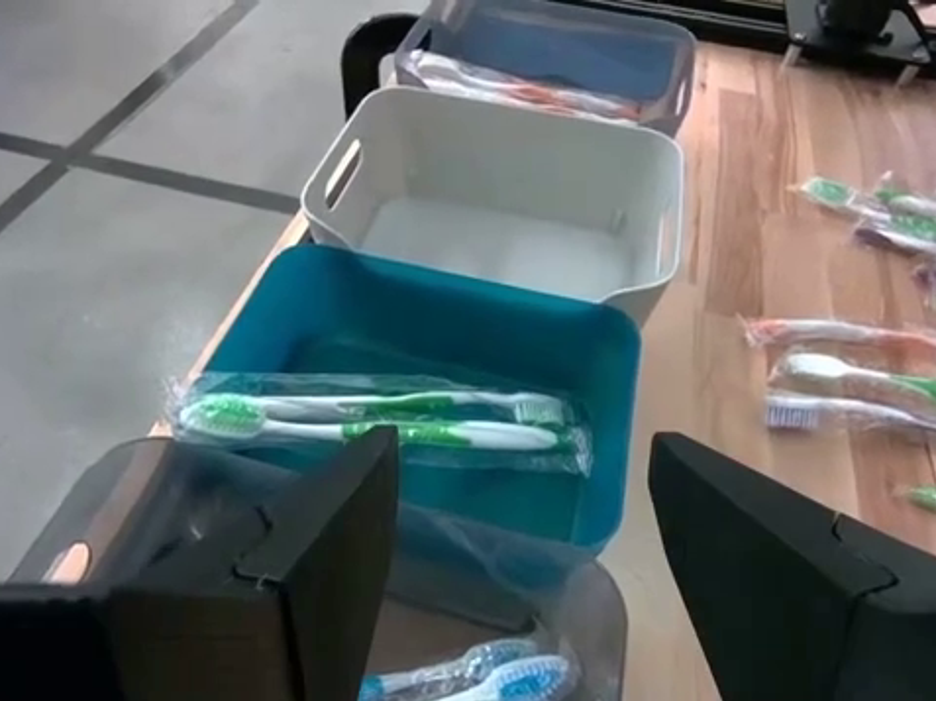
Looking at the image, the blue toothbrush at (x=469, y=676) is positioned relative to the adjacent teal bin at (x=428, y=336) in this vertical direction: down.
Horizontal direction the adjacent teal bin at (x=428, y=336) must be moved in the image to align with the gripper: right.
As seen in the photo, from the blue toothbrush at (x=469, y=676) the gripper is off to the right.
